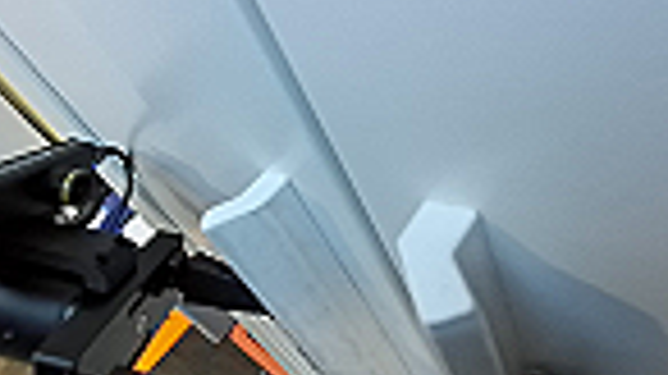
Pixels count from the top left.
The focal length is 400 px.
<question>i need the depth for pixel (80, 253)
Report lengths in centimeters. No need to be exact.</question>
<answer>20 cm</answer>
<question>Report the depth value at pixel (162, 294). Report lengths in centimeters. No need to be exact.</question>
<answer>23 cm</answer>
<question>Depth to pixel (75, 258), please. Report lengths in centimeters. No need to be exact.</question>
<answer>19 cm</answer>
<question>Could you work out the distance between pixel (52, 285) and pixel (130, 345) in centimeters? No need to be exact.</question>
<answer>5 cm</answer>
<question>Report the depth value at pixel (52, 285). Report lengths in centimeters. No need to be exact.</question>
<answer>20 cm</answer>
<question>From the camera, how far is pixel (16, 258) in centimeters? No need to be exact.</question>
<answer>19 cm</answer>
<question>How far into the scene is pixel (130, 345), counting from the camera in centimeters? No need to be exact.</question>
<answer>19 cm</answer>
